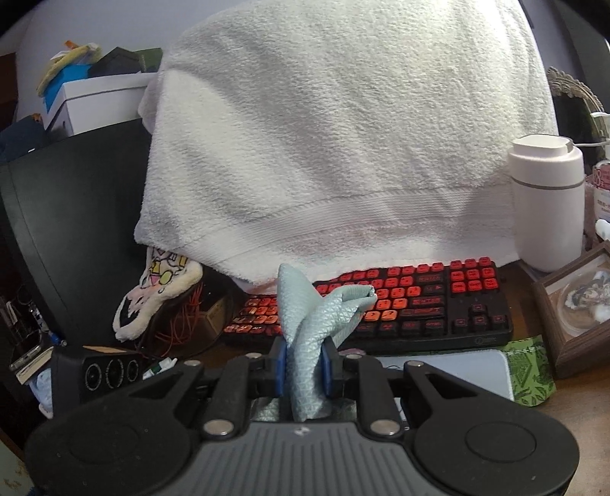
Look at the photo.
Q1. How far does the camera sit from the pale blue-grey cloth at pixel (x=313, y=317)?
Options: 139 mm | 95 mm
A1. 139 mm

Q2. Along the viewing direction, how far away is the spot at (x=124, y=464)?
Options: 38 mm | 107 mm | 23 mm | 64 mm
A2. 38 mm

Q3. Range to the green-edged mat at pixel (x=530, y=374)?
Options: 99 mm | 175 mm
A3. 175 mm

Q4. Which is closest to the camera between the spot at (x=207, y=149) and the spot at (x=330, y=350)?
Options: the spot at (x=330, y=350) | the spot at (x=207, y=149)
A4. the spot at (x=330, y=350)

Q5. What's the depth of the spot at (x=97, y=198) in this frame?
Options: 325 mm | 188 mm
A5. 325 mm

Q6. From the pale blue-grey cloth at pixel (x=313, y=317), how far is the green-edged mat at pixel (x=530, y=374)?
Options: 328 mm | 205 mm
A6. 205 mm

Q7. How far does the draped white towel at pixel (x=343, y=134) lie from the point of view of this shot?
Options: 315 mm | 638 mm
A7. 315 mm

